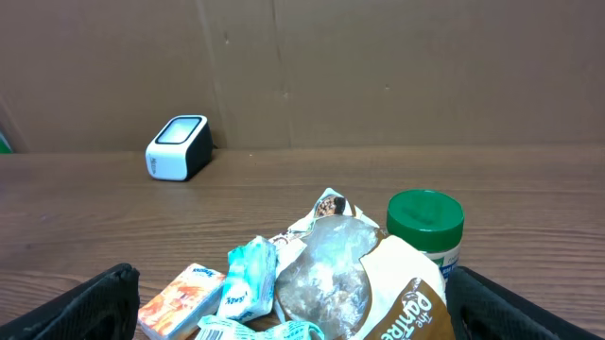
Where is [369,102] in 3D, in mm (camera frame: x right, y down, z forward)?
(132, -126, 583)

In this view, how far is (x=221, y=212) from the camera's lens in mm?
461

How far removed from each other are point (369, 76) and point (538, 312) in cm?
54.1

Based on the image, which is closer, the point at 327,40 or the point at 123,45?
the point at 327,40

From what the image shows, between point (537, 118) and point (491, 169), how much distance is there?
0.15m

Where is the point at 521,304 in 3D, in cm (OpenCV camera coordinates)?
(4.9, 3.0, 6.8)

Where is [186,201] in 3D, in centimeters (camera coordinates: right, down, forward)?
(-18.5, 5.4, 50.1)

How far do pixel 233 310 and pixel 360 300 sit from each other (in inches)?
4.44

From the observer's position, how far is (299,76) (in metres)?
0.59

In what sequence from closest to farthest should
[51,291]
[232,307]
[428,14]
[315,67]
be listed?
1. [232,307]
2. [51,291]
3. [428,14]
4. [315,67]

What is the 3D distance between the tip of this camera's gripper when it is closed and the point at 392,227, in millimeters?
203

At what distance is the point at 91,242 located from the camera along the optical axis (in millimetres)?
429

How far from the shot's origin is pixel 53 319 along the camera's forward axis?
6.3cm

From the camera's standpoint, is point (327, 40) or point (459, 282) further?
point (327, 40)

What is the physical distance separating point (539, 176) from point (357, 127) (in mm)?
304

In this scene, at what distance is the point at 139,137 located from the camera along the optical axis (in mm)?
734

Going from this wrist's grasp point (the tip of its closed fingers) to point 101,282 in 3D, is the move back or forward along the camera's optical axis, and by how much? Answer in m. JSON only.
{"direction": "back", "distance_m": 0.017}

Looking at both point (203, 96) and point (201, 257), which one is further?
point (203, 96)

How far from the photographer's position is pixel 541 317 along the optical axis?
2.47 inches

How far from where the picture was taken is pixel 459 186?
456mm

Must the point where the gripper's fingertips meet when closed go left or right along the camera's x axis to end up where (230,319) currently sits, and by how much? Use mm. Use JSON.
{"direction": "left", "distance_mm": 61}

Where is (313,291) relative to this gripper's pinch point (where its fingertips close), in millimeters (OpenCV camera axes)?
(12, 75, 180)

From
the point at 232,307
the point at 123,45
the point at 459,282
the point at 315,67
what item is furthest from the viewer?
the point at 123,45

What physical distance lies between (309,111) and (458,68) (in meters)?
0.28

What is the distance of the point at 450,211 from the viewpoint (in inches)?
10.72

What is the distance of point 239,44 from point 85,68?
14.85 inches

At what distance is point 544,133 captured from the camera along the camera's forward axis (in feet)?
1.79
